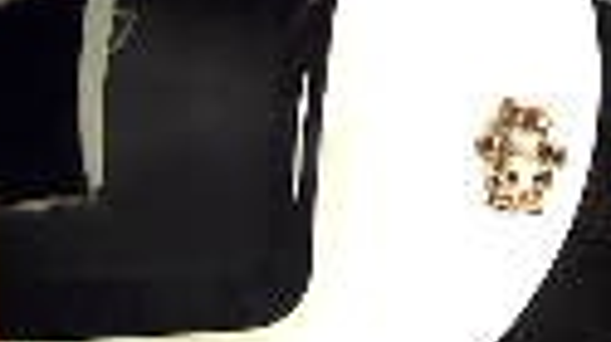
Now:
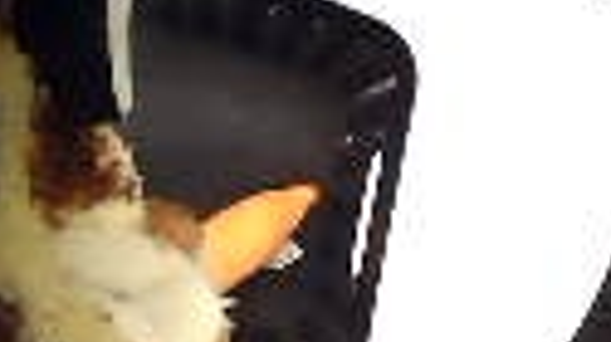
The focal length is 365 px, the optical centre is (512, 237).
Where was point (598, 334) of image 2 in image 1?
[593, 272]
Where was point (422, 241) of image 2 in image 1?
[375, 170]
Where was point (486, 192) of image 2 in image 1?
[439, 115]
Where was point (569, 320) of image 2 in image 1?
[547, 245]
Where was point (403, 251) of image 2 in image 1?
[355, 182]
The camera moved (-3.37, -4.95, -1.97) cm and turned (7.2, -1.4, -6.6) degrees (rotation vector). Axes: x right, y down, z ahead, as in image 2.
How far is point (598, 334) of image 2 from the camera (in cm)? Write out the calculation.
Match in image 1: (593, 272)
Lens distortion: small
Corrected for the turn = (593, 272) rotated by (-7.2, 1.4, 6.6) degrees = (597, 329)
Parallax in y = 329 − 334 = -5 px, too small to triangulate
Estimated depth ≈ 205.8 cm
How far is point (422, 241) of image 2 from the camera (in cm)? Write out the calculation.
Match in image 1: (375, 170)
Lens distortion: too large to triangulate
Estimated depth ≈ 44.5 cm
